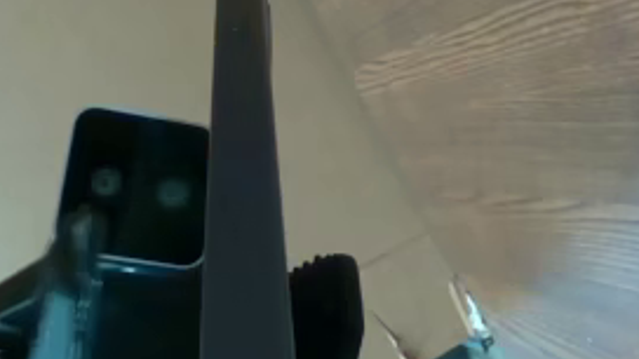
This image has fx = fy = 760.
Question: Using depth, how far is pixel x=609, y=80 from pixel x=111, y=200 in centimeters? Round it. Just the number.
Answer: 37

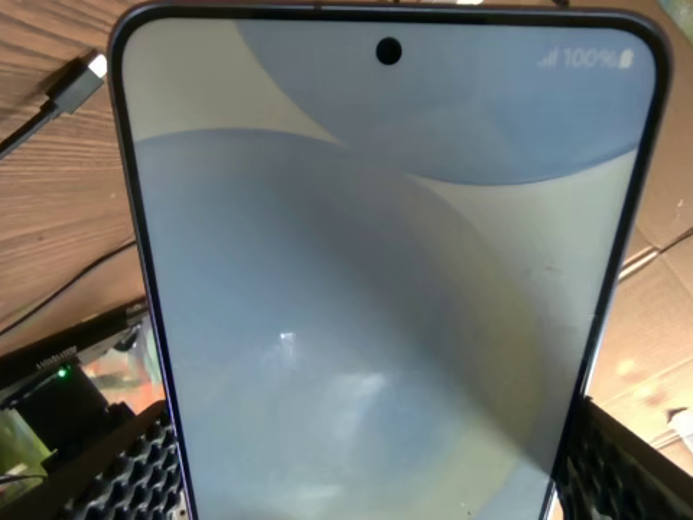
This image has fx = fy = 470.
Question: Using depth, how far is pixel x=303, y=442 from pixel x=690, y=319 in centimeters? Round it. Just the number.
Answer: 92

